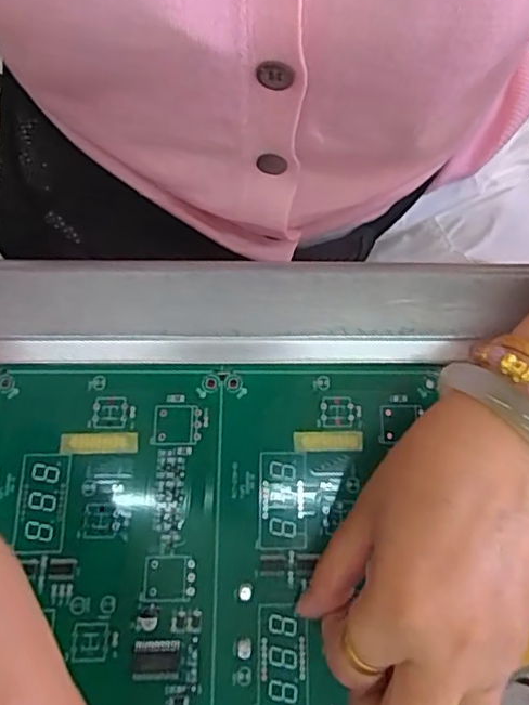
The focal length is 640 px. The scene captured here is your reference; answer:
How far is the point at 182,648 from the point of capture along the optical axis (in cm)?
28.5

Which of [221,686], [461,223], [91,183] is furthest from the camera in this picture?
[461,223]

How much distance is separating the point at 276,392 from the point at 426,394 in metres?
0.069

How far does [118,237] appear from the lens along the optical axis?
1.236 ft

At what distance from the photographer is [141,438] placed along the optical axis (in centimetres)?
29.9

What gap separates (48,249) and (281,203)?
145 millimetres

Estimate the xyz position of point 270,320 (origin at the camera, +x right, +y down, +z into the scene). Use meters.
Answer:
(0.003, -0.016, 0.298)

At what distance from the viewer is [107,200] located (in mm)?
374

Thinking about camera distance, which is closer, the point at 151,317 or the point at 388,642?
the point at 388,642

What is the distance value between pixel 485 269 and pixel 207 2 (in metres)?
0.178

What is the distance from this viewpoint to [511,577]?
0.224m

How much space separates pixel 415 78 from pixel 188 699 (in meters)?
0.260

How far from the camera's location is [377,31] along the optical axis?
0.725 ft

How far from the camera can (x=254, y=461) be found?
298mm

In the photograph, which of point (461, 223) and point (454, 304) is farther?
point (461, 223)

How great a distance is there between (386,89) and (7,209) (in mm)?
254

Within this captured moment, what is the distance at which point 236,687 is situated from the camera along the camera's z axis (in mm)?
283

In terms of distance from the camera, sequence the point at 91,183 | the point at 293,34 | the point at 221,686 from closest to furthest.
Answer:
the point at 293,34
the point at 221,686
the point at 91,183

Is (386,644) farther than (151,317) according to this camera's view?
No

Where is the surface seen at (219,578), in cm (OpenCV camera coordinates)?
(-1.8, 9.1, 29.0)

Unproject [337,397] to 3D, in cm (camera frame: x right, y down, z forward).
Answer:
(3.4, 1.9, 30.4)

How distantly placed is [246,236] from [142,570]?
17.6 cm

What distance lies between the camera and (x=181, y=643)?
0.285m
